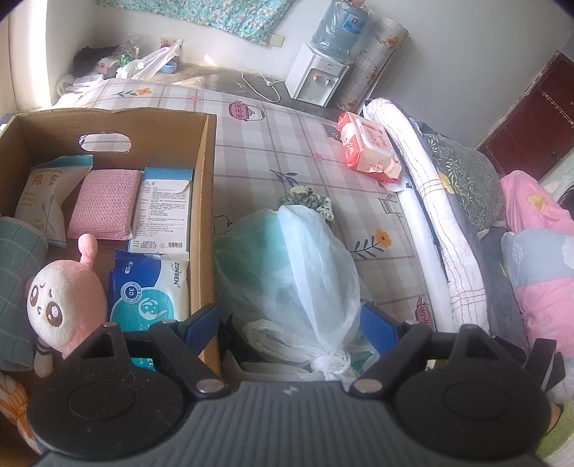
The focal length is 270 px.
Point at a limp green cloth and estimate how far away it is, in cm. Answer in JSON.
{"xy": [301, 195], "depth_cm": 37.4}
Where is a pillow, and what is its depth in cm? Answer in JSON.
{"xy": [473, 177], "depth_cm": 54.5}
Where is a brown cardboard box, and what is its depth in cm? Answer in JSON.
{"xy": [166, 138], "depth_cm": 27.7}
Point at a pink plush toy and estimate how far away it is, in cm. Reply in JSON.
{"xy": [66, 304], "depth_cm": 15.1}
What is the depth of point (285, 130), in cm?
49.3
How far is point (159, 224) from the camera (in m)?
0.27
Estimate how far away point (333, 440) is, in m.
0.04
